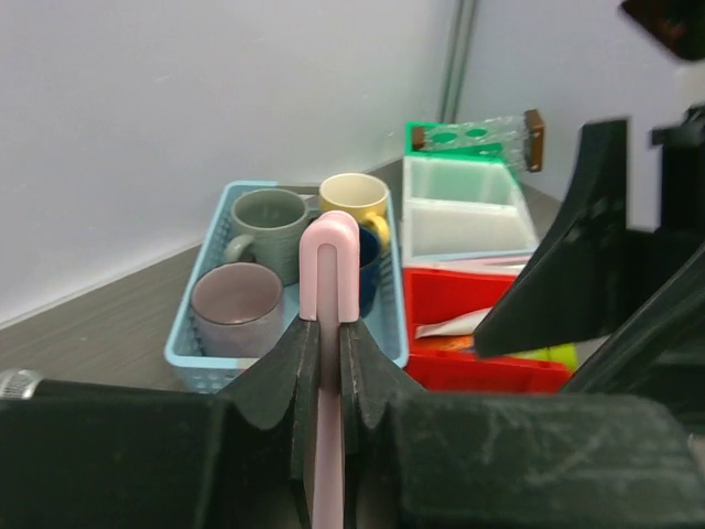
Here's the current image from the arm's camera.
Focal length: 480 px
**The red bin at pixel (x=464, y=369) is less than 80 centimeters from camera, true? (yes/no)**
Yes.

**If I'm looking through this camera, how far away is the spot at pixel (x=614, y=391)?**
14.4 centimeters.

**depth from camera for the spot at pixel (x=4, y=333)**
51.3 centimeters.

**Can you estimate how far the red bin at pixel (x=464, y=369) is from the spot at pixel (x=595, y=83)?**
51.4 centimeters.

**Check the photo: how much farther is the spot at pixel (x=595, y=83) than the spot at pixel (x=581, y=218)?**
48.7 centimeters.

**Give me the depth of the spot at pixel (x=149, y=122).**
54.5 centimeters.

